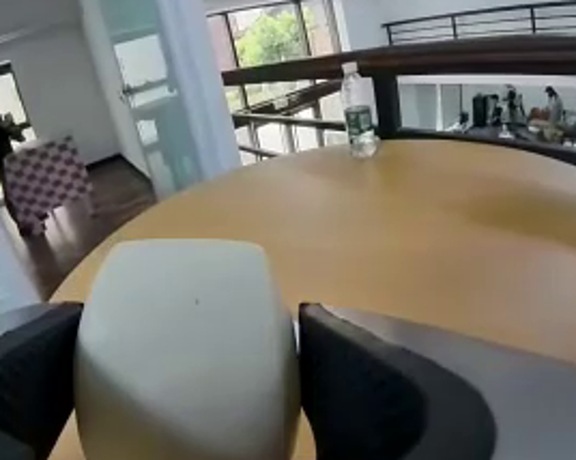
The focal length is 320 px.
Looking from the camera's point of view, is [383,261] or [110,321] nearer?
[110,321]

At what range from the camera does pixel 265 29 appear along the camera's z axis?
476.0 cm

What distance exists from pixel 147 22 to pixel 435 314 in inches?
57.18

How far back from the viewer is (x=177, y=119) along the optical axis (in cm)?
132.5

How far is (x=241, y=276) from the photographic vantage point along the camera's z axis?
86mm

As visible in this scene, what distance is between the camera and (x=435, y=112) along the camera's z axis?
6129mm

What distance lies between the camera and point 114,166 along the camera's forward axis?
3715mm

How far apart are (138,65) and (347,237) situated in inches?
58.93

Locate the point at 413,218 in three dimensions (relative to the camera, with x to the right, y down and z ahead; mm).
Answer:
(206, -14, 549)

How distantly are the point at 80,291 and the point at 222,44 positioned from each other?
4.899 m

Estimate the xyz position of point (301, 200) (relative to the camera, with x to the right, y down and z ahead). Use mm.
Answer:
(29, -58, 673)

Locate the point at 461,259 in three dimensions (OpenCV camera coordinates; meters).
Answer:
(0.234, 0.045, 0.449)

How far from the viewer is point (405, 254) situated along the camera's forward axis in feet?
1.575

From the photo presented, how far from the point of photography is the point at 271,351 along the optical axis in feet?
0.259

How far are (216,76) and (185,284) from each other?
1.333m

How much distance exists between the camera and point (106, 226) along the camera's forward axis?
2401 mm

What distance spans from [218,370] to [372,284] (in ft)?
1.296

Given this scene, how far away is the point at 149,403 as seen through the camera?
71 mm

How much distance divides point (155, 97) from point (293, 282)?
1364 mm

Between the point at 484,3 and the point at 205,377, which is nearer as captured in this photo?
the point at 205,377

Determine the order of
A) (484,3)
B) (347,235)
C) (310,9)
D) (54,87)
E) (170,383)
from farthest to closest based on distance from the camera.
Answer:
(310,9), (484,3), (54,87), (347,235), (170,383)

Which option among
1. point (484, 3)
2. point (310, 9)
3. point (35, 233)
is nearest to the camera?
point (35, 233)

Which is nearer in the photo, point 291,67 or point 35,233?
point 291,67
